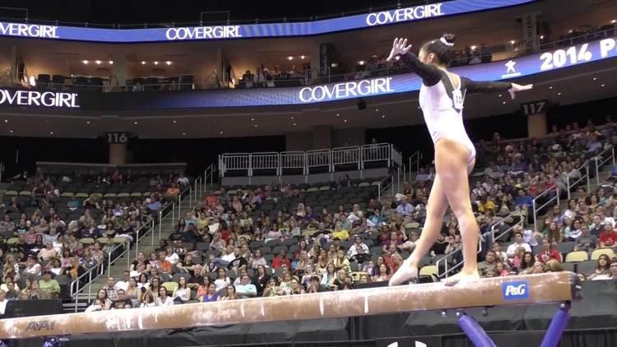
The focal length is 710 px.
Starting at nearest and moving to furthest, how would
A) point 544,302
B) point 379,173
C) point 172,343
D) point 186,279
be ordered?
point 544,302, point 172,343, point 186,279, point 379,173

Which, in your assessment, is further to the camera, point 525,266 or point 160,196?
point 160,196

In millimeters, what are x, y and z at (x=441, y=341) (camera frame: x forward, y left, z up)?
(7766, -1448, -1833)

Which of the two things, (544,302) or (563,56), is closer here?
(544,302)

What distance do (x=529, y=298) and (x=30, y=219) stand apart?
1686 centimetres

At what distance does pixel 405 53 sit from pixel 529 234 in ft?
28.7

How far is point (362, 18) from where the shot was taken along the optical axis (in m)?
22.2

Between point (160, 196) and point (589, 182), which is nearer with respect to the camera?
point (589, 182)

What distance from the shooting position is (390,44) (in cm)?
2441

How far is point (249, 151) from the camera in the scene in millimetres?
25297

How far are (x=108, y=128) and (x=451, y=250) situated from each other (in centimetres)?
1498

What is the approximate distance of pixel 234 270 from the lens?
1335 centimetres

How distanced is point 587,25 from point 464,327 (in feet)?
66.4

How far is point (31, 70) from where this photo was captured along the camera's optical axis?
1011 inches

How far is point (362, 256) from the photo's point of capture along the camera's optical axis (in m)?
13.3

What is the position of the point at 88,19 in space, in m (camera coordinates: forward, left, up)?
(25.17, 7.77, 5.45)

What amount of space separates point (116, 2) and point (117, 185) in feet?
24.1

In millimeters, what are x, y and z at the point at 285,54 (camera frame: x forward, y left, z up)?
(25391, 806, 4235)

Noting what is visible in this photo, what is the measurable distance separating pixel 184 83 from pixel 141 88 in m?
1.36

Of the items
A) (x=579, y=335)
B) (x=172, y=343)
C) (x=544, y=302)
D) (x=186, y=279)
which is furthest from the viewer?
(x=186, y=279)

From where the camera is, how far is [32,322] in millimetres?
6105

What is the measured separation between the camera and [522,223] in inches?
527

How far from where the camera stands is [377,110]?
22219mm
